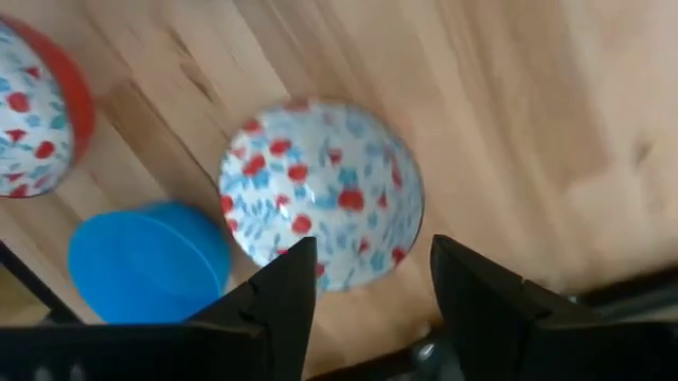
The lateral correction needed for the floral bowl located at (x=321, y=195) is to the left.
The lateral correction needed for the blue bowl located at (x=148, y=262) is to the left.
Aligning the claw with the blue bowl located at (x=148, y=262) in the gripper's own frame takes 18.4cm to the left and 11.0cm down.
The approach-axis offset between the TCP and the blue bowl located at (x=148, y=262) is 16.4cm.
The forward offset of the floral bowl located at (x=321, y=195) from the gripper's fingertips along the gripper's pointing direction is 8.4cm.
